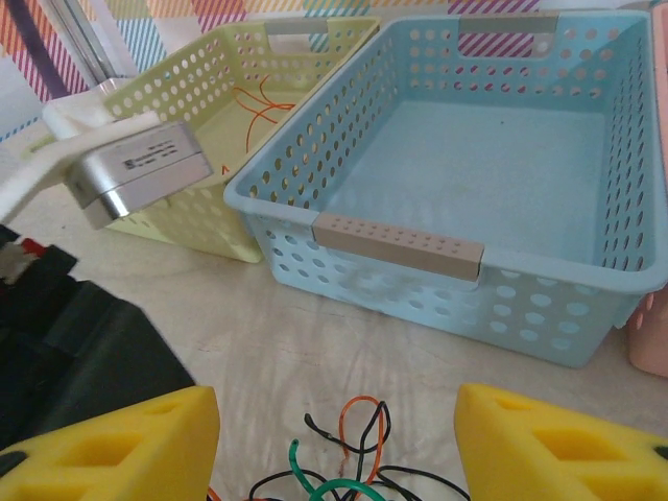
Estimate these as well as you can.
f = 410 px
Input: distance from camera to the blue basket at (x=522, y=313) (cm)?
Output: It's roughly 19.3cm from the lens.
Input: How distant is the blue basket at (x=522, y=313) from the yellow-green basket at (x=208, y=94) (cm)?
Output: Just about 43.2cm.
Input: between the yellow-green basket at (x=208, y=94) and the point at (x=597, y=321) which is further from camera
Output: The farther one is the yellow-green basket at (x=208, y=94).
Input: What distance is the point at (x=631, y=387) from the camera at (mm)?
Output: The camera is 201mm from the point at (x=631, y=387).
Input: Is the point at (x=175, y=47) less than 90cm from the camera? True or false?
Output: true
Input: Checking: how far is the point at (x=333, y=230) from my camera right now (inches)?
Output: Roughly 7.6in from the viewpoint.
